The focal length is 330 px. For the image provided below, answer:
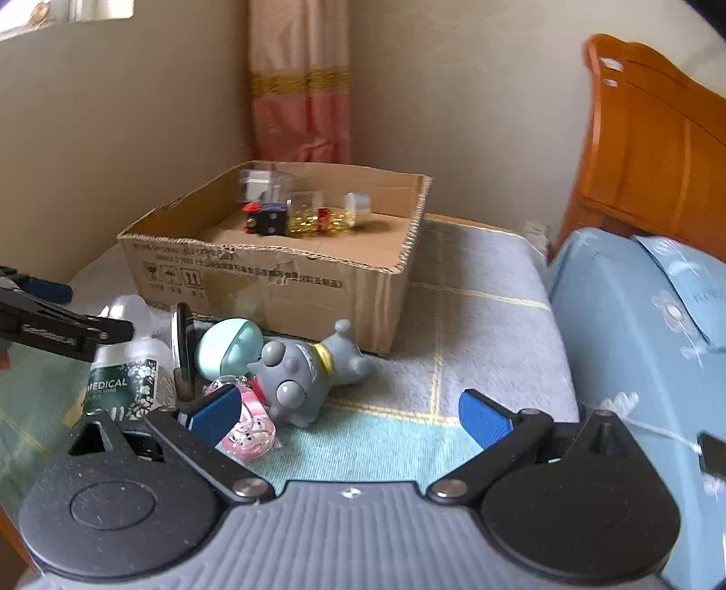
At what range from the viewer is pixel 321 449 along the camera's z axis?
0.637ft

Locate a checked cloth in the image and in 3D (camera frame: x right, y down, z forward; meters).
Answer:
(453, 317), at (0.092, 0.006, 0.292)

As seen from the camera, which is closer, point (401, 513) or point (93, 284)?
point (401, 513)

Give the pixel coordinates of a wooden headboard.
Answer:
(654, 136)

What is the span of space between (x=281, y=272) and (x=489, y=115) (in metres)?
0.938

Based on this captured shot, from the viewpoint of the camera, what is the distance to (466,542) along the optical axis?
0.043m

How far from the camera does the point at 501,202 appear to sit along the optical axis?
0.982m

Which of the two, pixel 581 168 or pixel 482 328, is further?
pixel 581 168

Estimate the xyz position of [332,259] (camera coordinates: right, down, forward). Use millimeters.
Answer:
(-11, -32, 209)

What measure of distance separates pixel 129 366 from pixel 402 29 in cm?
105.3

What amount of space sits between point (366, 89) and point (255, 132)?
39.1cm

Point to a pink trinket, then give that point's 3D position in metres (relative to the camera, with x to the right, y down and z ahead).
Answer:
(250, 431), at (-0.056, 0.068, 0.175)

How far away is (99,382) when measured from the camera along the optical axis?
0.169 metres

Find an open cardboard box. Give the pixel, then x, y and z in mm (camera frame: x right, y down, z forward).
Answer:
(290, 282), at (-41, -19, 227)

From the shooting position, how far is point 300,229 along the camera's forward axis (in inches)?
14.37

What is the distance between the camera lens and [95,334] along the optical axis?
0.167 m

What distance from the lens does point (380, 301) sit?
21.8 cm

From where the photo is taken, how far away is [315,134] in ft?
2.327

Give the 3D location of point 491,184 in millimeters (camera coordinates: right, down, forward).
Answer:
(450, -402, 957)

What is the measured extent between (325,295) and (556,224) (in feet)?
3.476

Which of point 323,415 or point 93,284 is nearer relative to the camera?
point 323,415
